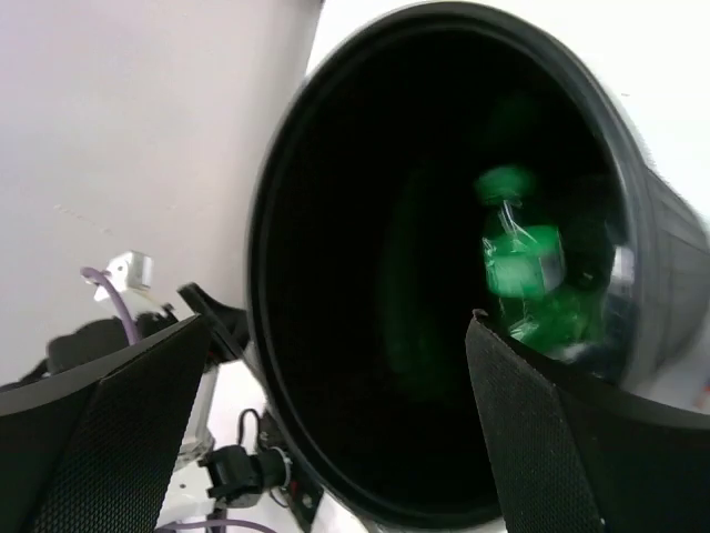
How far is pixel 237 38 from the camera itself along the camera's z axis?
0.692 metres

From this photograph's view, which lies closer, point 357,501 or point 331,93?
point 357,501

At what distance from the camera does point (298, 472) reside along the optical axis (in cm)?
69.9

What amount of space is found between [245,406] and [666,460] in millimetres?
862

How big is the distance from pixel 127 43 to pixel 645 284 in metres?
0.712

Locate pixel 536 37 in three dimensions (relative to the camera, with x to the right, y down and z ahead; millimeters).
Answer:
(59, -77, 140)

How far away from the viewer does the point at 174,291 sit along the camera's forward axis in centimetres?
82.9

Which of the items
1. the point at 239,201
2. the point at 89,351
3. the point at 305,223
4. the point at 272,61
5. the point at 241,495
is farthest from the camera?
the point at 239,201

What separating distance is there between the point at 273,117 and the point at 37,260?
1.475ft

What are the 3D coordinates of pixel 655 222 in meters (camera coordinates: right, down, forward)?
(0.086, -0.015, 0.124)

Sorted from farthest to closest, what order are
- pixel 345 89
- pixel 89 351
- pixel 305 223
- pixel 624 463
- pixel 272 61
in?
pixel 272 61 > pixel 89 351 > pixel 305 223 > pixel 345 89 > pixel 624 463

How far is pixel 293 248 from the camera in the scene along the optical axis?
11.91 inches

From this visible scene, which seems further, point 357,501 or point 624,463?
point 357,501

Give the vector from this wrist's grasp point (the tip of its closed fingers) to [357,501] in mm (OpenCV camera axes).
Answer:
(7, 94, 60)

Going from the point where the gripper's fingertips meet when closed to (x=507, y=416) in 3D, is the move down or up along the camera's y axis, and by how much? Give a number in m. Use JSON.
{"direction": "down", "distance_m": 0.020}

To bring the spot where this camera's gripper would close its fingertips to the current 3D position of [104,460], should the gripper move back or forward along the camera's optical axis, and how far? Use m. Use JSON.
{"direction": "back", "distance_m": 0.062}

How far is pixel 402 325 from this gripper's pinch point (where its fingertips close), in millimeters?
207

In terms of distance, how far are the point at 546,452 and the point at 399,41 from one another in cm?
18.4

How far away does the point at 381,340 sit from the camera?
33.5cm

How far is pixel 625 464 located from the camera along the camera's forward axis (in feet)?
0.208

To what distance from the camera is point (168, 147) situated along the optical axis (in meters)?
0.705

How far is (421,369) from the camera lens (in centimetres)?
33.3

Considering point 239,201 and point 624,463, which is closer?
point 624,463

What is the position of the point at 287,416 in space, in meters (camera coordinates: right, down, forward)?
(-0.041, 0.086, 0.260)

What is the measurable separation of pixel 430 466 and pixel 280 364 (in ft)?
0.366

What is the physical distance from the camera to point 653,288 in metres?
0.124

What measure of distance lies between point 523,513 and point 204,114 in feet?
2.460
